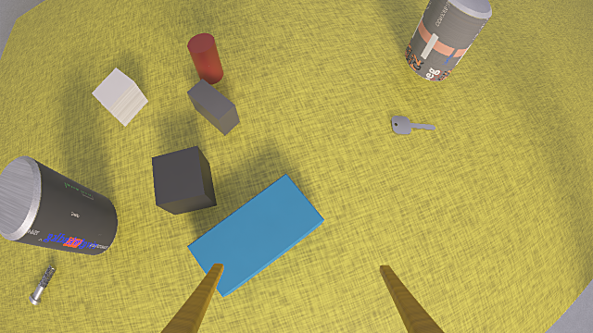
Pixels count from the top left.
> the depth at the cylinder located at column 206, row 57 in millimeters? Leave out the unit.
270
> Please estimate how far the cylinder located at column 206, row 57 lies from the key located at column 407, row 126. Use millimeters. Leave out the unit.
226
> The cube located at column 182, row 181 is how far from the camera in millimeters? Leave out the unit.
228
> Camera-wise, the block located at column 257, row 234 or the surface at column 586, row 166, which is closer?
block located at column 257, row 234
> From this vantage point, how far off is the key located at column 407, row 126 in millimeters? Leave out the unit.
300
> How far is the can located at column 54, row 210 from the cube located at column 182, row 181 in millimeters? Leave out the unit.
111
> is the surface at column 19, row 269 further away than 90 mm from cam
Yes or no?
Yes.
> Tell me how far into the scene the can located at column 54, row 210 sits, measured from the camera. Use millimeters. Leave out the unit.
158
